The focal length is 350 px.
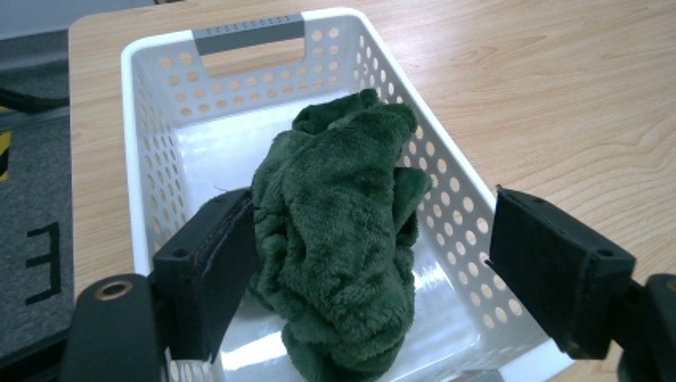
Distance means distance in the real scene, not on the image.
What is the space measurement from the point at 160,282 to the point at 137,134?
15.4cm

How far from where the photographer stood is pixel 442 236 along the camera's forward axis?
0.227 meters

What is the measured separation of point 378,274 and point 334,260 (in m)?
0.019

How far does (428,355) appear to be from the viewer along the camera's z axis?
0.669 feet

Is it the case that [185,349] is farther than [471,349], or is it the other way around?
[471,349]

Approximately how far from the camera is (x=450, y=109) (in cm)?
32.0

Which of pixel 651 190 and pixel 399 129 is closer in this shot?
pixel 399 129

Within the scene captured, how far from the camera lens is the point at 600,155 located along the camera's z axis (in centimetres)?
29.9

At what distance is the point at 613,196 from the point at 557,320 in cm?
26.5

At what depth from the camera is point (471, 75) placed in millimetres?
345

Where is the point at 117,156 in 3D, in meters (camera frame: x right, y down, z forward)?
(-0.173, -0.027, 0.269)

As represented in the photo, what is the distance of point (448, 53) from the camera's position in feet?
1.191

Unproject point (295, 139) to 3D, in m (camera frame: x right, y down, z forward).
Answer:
(-0.023, -0.028, 0.185)

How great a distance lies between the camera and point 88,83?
31.0 cm

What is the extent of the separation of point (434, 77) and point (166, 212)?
0.892 feet

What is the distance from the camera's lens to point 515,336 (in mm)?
181

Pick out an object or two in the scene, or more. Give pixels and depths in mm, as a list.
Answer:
- crumpled dark green plush cloth [343, 239]: 147 mm

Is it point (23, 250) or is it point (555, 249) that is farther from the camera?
point (23, 250)
